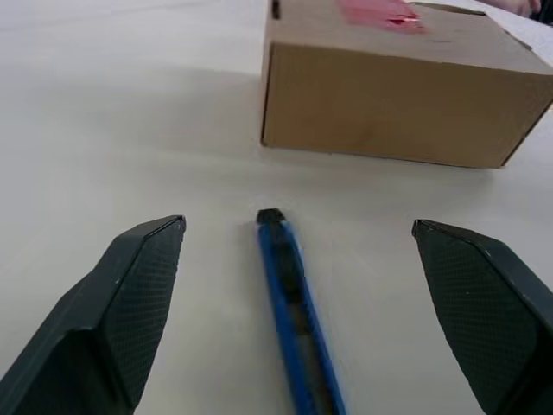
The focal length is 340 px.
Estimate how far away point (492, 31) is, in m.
0.195
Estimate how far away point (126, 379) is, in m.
0.064
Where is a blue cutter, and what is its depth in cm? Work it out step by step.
Pixel: (289, 312)
Edge pixels: (275, 319), (315, 309)
Size in pixels = √((315 - 275)² + (319 - 309)²) = 41 px
True size ≈ 1.5 cm
Depth = focal length × true size / size in pixels = 340 × 1.5 / 41 = 12.4 cm
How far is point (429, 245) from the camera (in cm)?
9.5
